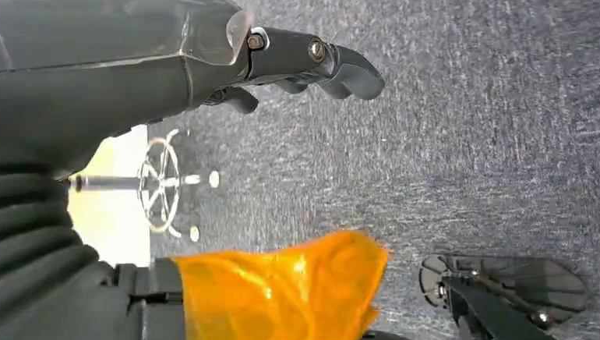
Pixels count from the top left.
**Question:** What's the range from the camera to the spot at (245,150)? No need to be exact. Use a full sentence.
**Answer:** The spot at (245,150) appears at a camera distance of 964 mm.

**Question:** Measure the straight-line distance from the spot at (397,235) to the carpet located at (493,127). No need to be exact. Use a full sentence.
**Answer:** Measured point to point, the spot at (397,235) and the carpet located at (493,127) are 267 mm apart.

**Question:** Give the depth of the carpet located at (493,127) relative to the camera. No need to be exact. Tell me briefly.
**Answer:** The carpet located at (493,127) sits 566 mm from the camera.

